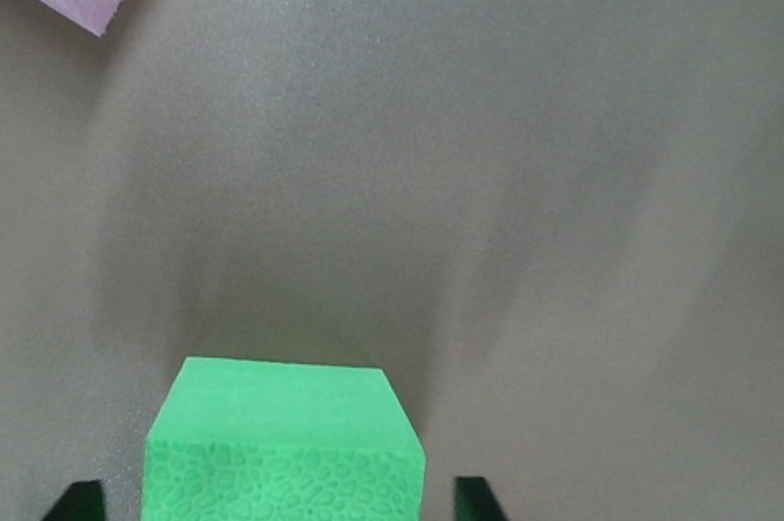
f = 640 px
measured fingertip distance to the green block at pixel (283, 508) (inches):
1.1
